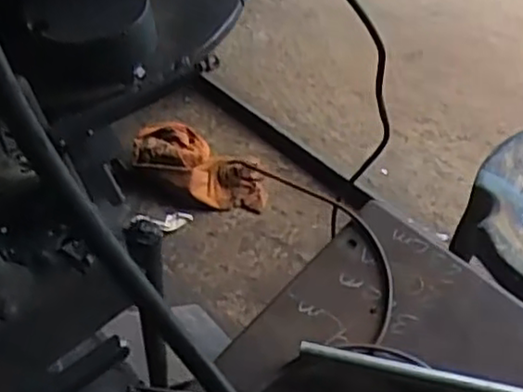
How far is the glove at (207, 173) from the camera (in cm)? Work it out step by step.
Endpoints: (135, 136), (267, 201)
Physical size ≈ 30.0 cm
Size in pixels = √((267 - 135)² + (201 - 136)²) = 147 px
Focal length ≈ 700 px
Depth = focal length × physical size / size in pixels = 700 × 30.0 / 147 = 142.9 cm
